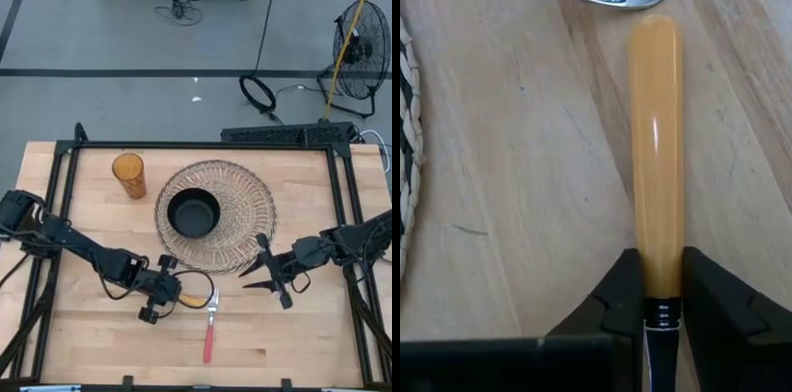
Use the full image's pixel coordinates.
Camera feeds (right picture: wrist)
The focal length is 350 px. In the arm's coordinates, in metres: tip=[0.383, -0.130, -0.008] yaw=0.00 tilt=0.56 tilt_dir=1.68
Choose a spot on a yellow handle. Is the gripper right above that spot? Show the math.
Yellow handle: at (656, 164)
Going straight down, the gripper lands at: (658, 262)
Gap right in the picture ≈ 0.000 m
Gap up in the picture ≈ 0.027 m
Picture right, in the arm's axes = (cos(yaw), sin(yaw)) = (cos(0.00), sin(0.00)) = (1.000, 0.000)
Picture up, in the arm's axes = (-sin(yaw), cos(yaw)) = (0.000, 1.000)
Move = gap right × picture right + gap up × picture up = 0.000 × (1.000, 0.000) + 0.027 × (0.000, 1.000) = (0.000, 0.027) m
Target = tip + move = (0.383, -0.130) + (0.000, 0.027) = (0.383, -0.103) m
Distance to move = √(0.000² + 0.027²) = 0.027 m
Lined up (within 0.02 m)? 0.027 ≥ 0.02, so no
